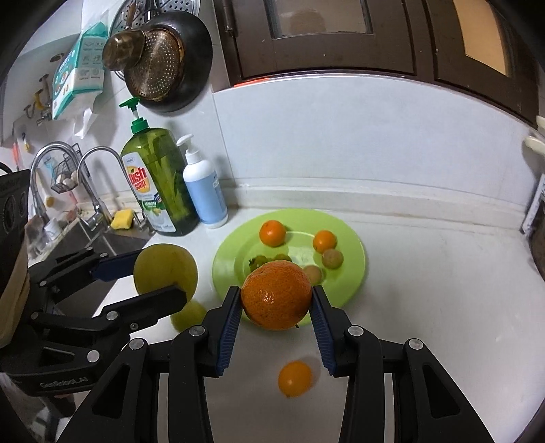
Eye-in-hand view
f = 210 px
Which is closer to where the photo was taken from, the spot at pixel 196,250 or the spot at pixel 295,120? The spot at pixel 295,120
Tell me the distance from the viewpoint to the spot at pixel 308,348. 20.8 cm
Tell me the distance from the viewpoint to the spot at pixel 343,63. 26.9 cm
Give me the range from the camera to the spot at pixel 300,260. 30.6 cm
Give me the depth of the spot at pixel 226,267. 30.2 cm
Report the depth value at the spot at pixel 369,319. 22.1 cm
Please compute the straight-line distance between the spot at pixel 308,348 and the spot at pixel 300,260. 13.3 cm
